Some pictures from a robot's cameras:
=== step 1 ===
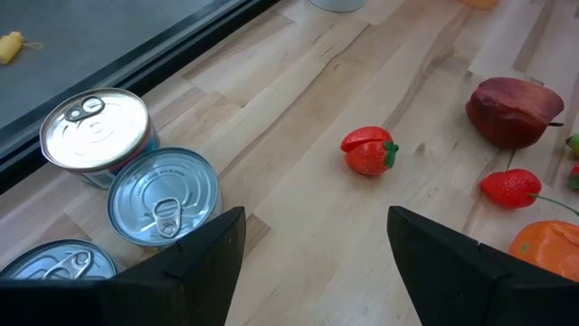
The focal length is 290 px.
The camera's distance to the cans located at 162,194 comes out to 23.2 centimeters.
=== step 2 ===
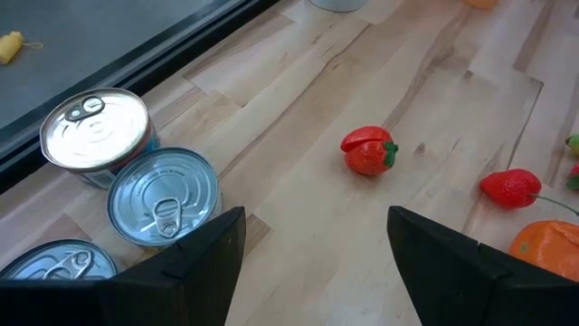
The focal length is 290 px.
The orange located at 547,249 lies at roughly 21.3 centimeters from the camera.
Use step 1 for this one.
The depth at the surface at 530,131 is 27.4 centimeters.
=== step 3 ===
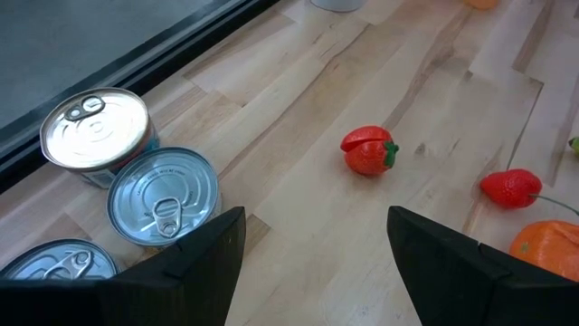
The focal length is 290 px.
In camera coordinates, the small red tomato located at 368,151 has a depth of 25.9 centimeters.
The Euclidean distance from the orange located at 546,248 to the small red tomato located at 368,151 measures 14.8 centimeters.
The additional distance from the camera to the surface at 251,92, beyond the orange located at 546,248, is 11.9 centimeters.
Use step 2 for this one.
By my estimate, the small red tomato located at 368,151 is 25.9 centimeters from the camera.
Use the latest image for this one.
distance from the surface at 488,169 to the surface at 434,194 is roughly 7.2 centimeters
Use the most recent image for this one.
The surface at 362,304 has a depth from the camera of 22.8 centimeters.
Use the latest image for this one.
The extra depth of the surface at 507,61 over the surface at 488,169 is 8.8 centimeters.
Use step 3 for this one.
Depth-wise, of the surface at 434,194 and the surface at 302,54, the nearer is the surface at 434,194.
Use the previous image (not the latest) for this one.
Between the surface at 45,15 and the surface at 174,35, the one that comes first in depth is the surface at 174,35.
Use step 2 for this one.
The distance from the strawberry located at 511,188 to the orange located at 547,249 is 6.1 centimeters.
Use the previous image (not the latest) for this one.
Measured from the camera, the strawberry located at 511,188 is 25.8 centimeters away.
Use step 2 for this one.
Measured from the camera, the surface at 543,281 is 5.5 centimeters away.
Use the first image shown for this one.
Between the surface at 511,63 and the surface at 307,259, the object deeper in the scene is the surface at 511,63.
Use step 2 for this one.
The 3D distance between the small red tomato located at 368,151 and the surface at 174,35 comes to 27.0 centimeters.
